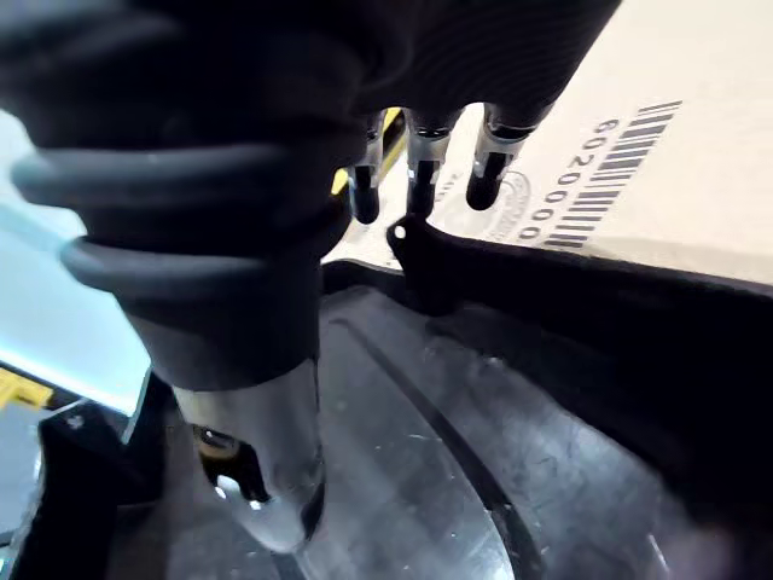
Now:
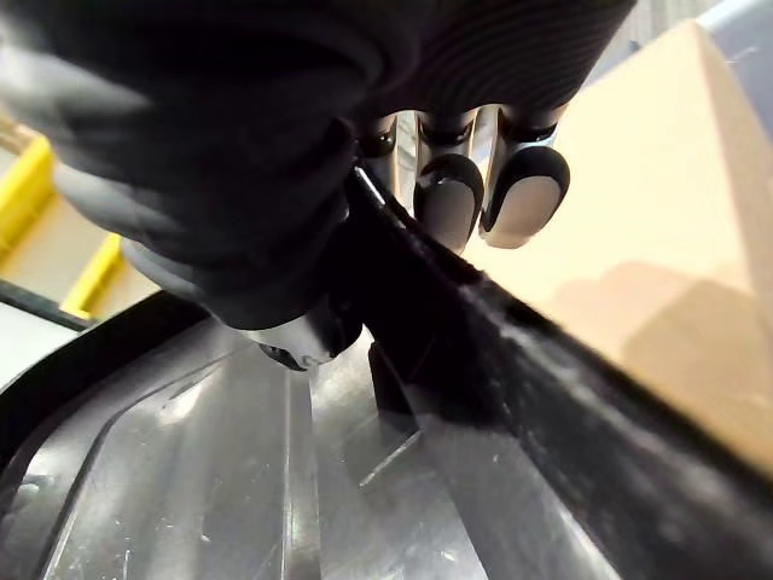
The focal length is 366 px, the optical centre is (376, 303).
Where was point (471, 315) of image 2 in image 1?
on the gripper
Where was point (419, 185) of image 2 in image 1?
on the gripper
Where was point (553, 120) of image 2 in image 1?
on the gripper
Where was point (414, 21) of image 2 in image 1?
on the gripper
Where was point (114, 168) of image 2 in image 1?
on the gripper
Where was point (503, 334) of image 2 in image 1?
moved
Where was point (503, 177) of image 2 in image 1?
on the gripper
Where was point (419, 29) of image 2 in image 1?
on the gripper
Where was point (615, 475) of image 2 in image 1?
on the gripper
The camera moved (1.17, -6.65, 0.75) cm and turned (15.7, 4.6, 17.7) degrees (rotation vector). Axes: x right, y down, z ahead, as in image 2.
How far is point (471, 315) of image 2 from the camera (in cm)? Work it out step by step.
In image 1: it moves with the camera, so can't triangulate
Depth ≈ 6.4 cm
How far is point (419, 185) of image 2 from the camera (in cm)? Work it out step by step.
In image 1: it moves with the camera, so can't triangulate
Depth ≈ 10.3 cm
